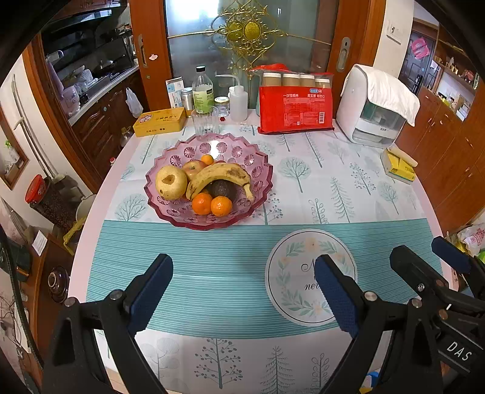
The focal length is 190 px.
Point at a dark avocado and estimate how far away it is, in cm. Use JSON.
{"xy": [222, 188], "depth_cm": 37.1}
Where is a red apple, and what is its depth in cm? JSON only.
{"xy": [194, 168], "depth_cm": 40.3}
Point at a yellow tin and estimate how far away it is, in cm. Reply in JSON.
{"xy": [160, 121], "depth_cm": 54.5}
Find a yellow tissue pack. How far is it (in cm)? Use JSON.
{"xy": [398, 167], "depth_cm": 45.8}
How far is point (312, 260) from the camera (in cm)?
35.0
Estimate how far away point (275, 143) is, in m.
0.551
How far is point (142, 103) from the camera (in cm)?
156.8
